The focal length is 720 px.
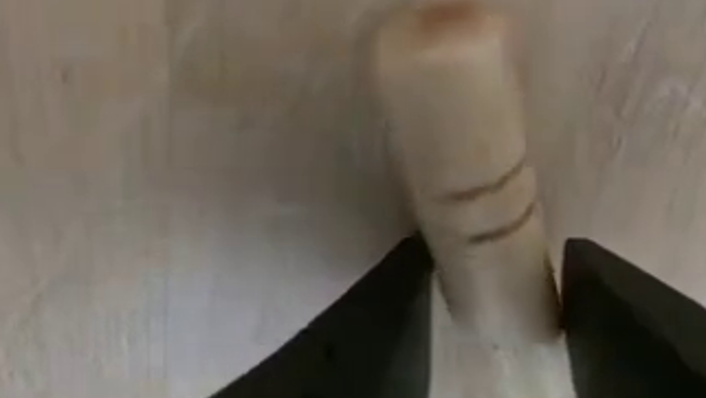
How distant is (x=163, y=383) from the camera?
0.099m

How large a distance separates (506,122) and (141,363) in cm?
5.6

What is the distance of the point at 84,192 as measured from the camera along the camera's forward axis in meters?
0.083

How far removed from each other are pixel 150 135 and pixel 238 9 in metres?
0.017

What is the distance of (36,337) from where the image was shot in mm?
91

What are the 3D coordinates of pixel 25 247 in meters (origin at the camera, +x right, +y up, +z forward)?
(-0.037, -0.005, 0.085)

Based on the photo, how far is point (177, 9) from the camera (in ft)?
0.249

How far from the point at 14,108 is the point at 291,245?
1.38 inches

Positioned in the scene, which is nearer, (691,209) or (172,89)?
(172,89)

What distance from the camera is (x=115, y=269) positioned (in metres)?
0.089

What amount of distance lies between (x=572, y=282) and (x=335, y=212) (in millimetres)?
33

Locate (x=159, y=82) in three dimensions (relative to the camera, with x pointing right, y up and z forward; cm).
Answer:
(-2.1, 1.3, 7.9)

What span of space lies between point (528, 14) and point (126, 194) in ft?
0.173

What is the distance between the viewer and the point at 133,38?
76 mm

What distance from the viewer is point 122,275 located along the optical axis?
0.090m

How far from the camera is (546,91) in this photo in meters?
0.091

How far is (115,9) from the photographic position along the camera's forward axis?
74mm

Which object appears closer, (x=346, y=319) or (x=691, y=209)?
(x=346, y=319)

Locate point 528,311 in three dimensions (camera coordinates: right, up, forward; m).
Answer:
(0.024, -0.015, 0.095)

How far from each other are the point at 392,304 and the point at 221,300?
25mm
